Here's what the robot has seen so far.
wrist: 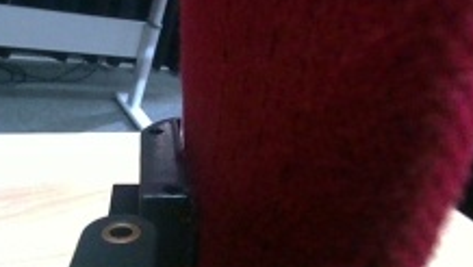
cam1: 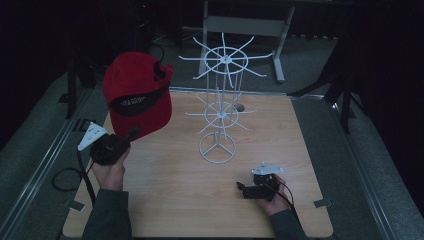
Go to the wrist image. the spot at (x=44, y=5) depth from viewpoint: 1.8m.
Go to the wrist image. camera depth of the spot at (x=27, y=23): 1.5m.
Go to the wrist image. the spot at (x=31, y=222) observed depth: 0.4m.
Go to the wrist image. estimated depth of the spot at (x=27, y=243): 0.3m.
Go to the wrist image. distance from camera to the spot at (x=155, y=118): 1.9m.
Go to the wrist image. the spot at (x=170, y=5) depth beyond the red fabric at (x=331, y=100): 2.1m.
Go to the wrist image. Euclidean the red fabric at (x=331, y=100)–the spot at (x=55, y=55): 2.2m.
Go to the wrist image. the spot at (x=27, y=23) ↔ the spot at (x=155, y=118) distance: 0.6m.
